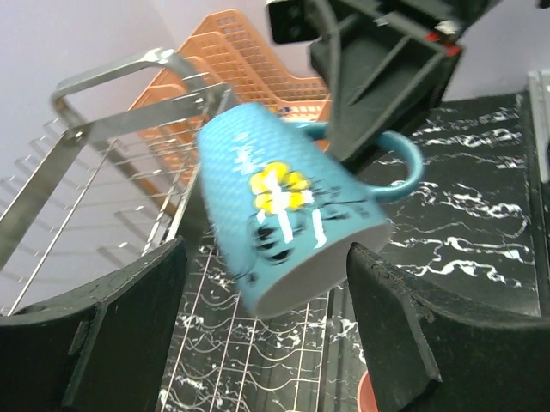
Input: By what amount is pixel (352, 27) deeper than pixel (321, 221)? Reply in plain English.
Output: From the viewpoint, pixel (352, 27) is farther than pixel (321, 221) by approximately 2.6 inches.
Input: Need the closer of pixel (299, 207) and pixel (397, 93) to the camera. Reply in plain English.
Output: Of the two, pixel (299, 207) and pixel (397, 93), the one nearest the camera is pixel (299, 207).
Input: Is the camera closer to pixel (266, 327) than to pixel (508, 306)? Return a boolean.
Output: False
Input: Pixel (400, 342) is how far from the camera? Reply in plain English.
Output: In camera coordinates, pixel (400, 342) has a depth of 3.4 inches.
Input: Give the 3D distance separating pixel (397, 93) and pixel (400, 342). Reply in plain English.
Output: The actual distance between pixel (397, 93) and pixel (400, 342) is close to 5.9 inches.
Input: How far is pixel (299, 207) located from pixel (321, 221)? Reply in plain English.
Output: Going straight from pixel (299, 207) to pixel (321, 221) covers 0.5 inches.
